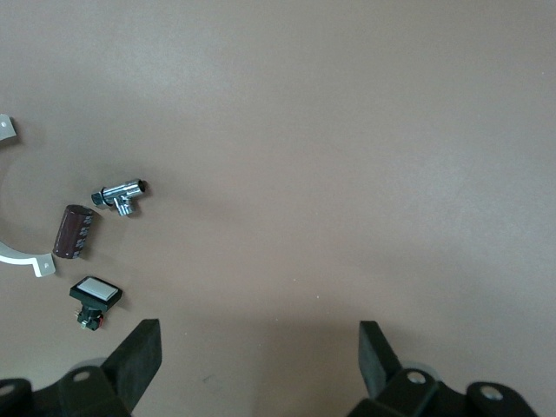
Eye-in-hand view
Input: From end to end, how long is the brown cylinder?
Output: 6.6 centimeters
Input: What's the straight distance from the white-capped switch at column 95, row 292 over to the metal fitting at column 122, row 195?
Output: 12.3 centimeters
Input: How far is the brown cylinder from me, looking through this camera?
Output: 39.5 centimeters
